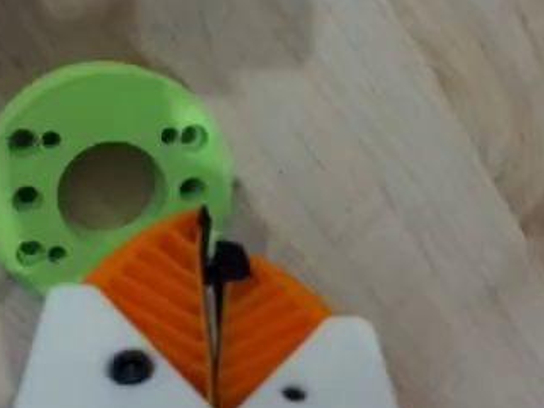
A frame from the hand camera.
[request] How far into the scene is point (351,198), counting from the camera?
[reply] About 27.1 cm
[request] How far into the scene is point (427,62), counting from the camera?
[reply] About 26.7 cm
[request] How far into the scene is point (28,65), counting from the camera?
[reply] About 20.5 cm
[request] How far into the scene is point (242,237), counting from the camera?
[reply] About 25.6 cm
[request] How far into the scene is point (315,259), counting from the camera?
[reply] About 27.3 cm
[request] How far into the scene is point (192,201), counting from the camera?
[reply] About 22.2 cm
